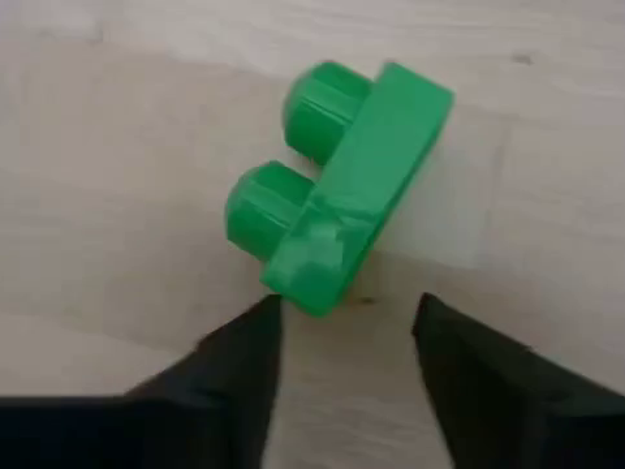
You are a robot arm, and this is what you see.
Q: From this vantage point, how far off is the surface at x=173, y=82?
A: Its depth is about 139 millimeters.
Q: Need depth of the surface at x=472, y=388 from the camera.
A: 76 millimeters, roughly.
Q: Let me know the depth of the surface at x=535, y=362.
A: Roughly 69 millimeters from the viewpoint.
